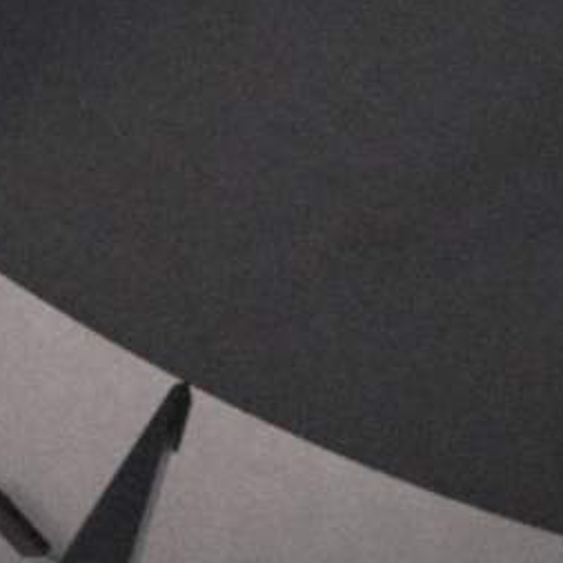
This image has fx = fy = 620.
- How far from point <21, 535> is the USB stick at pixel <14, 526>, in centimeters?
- 0.6 cm.
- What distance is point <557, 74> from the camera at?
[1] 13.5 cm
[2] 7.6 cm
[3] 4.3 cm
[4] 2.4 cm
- [1] 13.5 cm
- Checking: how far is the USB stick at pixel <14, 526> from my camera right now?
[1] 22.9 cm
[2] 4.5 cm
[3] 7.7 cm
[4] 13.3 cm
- [1] 22.9 cm
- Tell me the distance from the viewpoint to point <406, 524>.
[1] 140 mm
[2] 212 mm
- [2] 212 mm
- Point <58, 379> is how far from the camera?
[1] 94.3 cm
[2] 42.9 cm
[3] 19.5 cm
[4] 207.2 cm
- [3] 19.5 cm
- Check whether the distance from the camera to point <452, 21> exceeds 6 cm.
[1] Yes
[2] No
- [1] Yes
